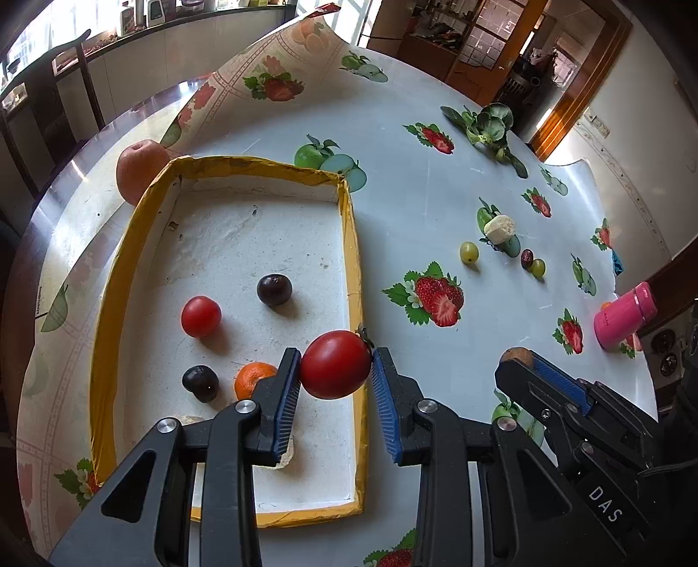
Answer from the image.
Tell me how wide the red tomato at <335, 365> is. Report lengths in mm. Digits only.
33
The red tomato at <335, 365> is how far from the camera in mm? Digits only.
109
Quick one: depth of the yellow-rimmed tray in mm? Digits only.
238
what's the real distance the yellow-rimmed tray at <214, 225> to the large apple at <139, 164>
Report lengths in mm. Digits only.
111
